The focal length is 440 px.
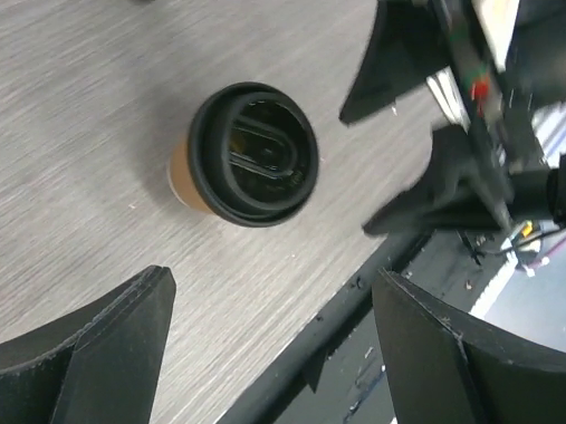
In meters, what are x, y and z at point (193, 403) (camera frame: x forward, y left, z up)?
(0.334, 0.069, -0.148)

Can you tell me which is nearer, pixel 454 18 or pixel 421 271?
pixel 454 18

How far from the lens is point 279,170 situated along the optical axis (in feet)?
0.864

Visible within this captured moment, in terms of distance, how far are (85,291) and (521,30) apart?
292mm

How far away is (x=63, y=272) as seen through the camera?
0.292 metres

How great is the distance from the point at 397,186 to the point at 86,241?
0.304 m

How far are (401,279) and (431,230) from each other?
0.443ft

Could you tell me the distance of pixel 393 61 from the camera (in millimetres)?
258

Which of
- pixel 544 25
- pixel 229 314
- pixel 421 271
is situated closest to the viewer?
pixel 544 25

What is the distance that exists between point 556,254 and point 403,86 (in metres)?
0.477

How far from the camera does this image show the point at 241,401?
36.3 cm

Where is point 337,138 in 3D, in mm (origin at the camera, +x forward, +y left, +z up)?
(419, -52, 69)

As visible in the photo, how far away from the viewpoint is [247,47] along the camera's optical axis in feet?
1.220

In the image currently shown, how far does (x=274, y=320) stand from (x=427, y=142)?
261mm

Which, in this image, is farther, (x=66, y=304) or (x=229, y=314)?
(x=229, y=314)

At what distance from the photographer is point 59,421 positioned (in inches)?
2.80

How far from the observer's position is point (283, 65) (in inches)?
15.36

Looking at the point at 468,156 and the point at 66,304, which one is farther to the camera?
the point at 66,304

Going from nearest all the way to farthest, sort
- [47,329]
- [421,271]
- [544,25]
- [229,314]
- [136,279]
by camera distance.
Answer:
[47,329], [136,279], [544,25], [229,314], [421,271]

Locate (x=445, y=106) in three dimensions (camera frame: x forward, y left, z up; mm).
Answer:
(500, -185, 120)

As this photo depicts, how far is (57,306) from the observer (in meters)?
0.289

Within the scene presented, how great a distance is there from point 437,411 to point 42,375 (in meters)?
0.075

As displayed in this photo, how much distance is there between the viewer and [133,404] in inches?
4.22
